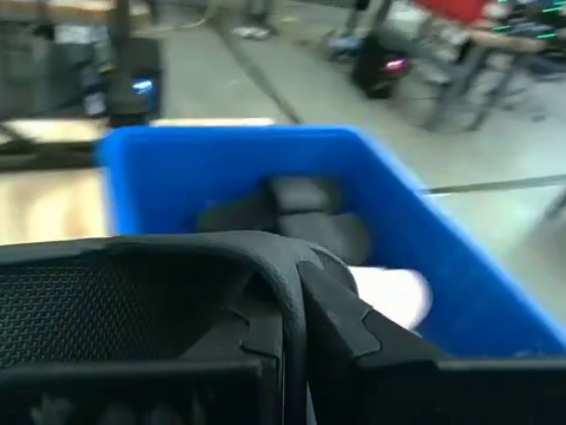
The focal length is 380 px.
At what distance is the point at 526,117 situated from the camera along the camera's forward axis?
4.195m

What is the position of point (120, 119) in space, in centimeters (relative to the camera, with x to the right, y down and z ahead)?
(-30.3, -17.3, 69.6)

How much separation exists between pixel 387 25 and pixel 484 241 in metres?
2.276

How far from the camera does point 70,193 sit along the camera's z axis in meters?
0.690

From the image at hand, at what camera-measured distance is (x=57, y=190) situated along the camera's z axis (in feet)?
2.254

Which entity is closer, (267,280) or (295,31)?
(267,280)

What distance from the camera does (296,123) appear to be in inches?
117.34

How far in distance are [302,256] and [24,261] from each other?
0.276 ft

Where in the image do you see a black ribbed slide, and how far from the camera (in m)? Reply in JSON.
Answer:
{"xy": [120, 319], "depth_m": 0.121}

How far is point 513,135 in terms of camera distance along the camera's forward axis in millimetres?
3741

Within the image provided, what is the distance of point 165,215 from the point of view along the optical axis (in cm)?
63.3

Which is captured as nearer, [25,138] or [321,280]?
[321,280]

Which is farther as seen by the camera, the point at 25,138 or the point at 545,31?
the point at 545,31

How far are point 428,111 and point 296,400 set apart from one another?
398.5cm

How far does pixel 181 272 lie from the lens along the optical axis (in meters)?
0.118

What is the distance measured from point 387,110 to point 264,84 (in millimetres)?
1132

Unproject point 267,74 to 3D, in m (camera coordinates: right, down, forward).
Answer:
(-0.154, -1.286, 3.580)

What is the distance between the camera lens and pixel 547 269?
2.274 metres
